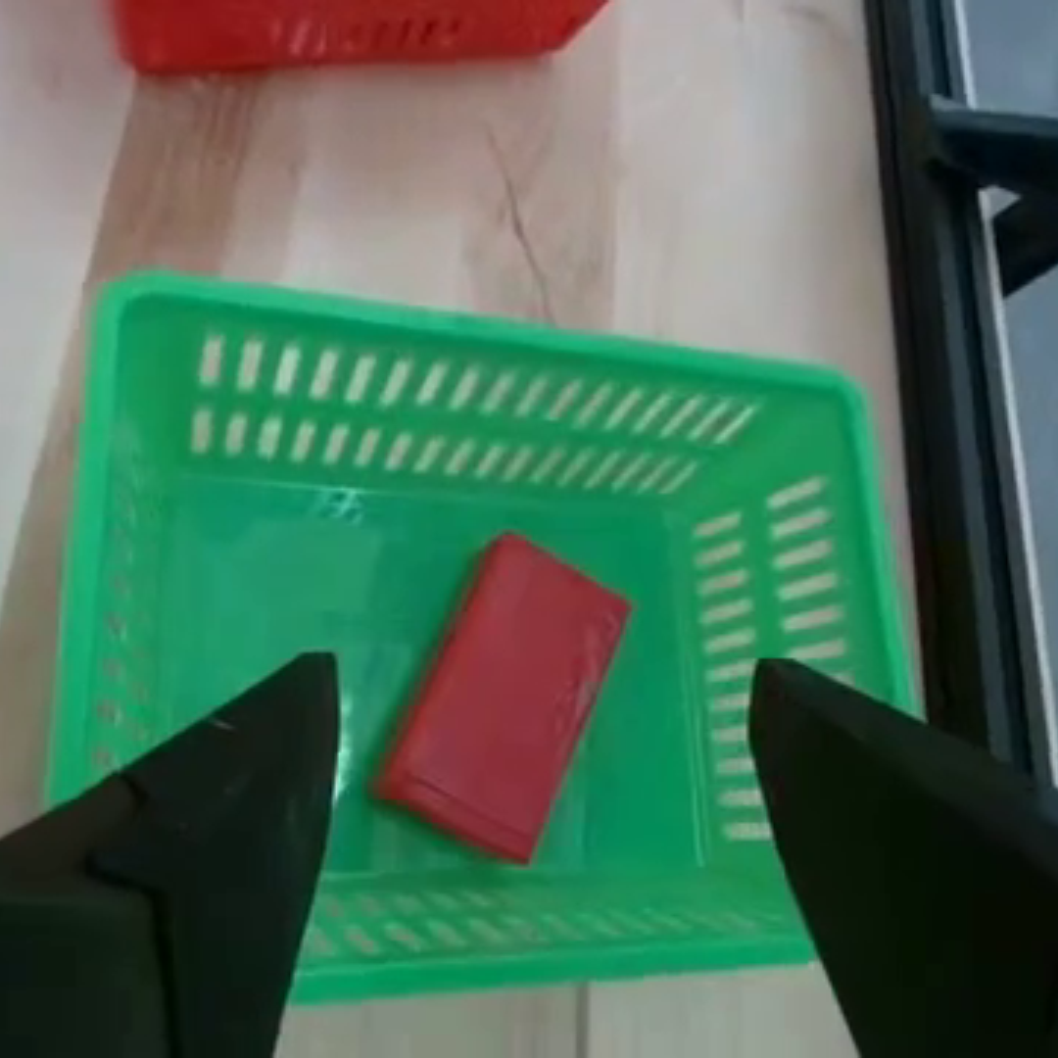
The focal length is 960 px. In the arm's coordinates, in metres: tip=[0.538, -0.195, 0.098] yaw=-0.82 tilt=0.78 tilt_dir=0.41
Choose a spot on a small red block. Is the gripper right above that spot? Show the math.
Small red block: at (518, 674)
Spot straight below the gripper: (363, 780)
Gap right in the picture ≈ 0.031 m
Gap up in the picture ≈ 0.023 m
Picture right, in the arm's axes = (cos(yaw), sin(yaw)) = (cos(-0.82), sin(-0.82)) = (0.682, -0.731)
Picture up, in the arm's axes = (-sin(yaw), cos(yaw)) = (0.731, 0.682)
Move = gap right * picture right + gap up * picture up = 0.031 * (0.682, -0.731) + 0.023 * (0.731, 0.682) = (0.038, -0.007) m
Goal = tip + move = (0.538, -0.195) + (0.038, -0.007) = (0.576, -0.202) m
Distance to move = sqrt(0.038^2 + (-0.007)^2) = 0.039 m
Lined up (within 0.02 m)? 0.039 >= 0.02, so no
